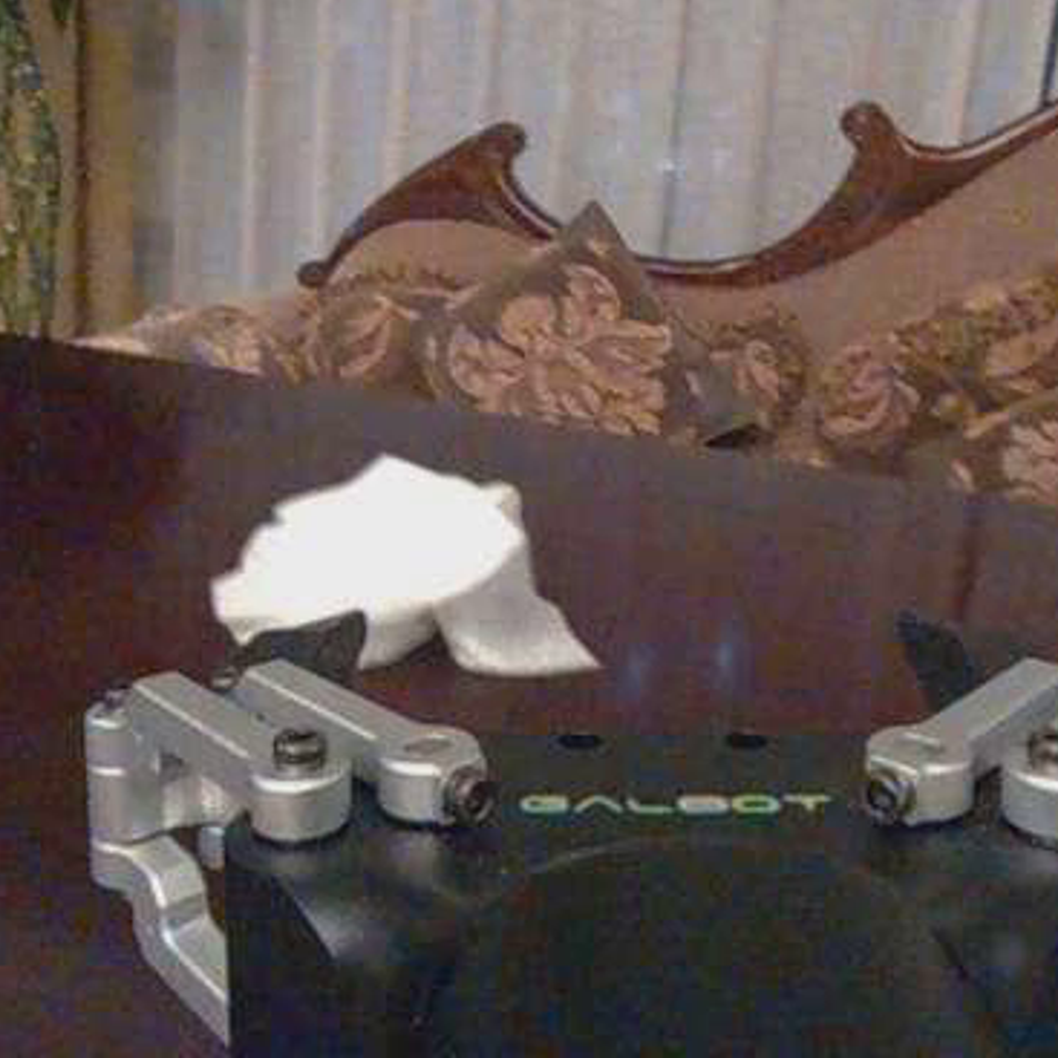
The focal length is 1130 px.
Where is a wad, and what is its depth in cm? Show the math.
Location: (410, 572)
Endpoints: (401, 655), (413, 465)
Apparent span = sqrt((413 - 401)^2 + (655 - 465)^2) = 190 px
True span ≈ 5.1 cm
Distance from the camera = focal length * true span / apparent span = 1130 * 5.1 / 190 = 30.3 cm
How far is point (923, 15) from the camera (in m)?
2.189
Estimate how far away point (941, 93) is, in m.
2.211
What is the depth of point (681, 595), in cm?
35.7
